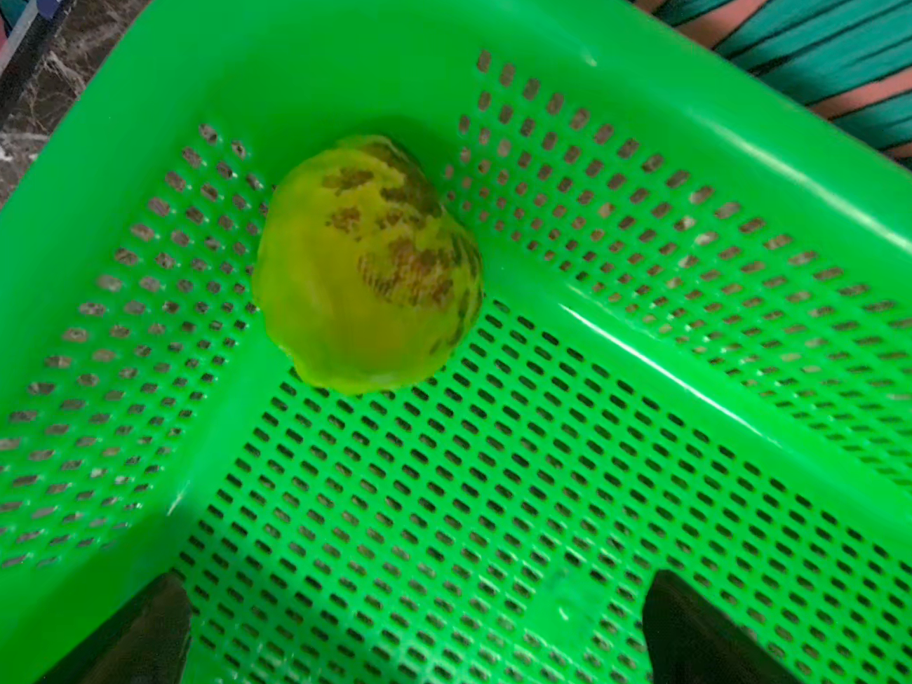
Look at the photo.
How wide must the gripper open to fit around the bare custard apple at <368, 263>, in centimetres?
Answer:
approx. 6.3 cm
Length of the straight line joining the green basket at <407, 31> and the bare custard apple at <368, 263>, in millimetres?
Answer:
approx. 58 mm
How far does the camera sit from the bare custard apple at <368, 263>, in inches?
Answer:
approx. 5.1 in
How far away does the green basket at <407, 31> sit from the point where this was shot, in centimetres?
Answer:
approx. 12.6 cm
